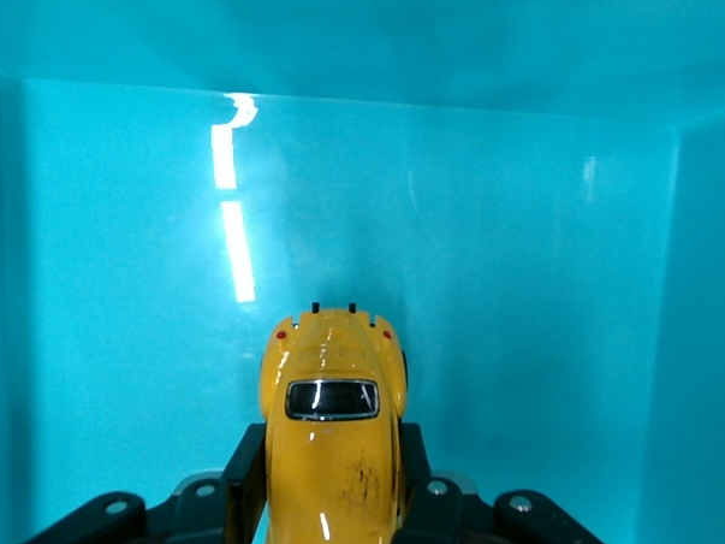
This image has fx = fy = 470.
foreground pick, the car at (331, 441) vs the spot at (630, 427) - The car at (331, 441).
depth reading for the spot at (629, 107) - 20cm.
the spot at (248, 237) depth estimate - 21cm.
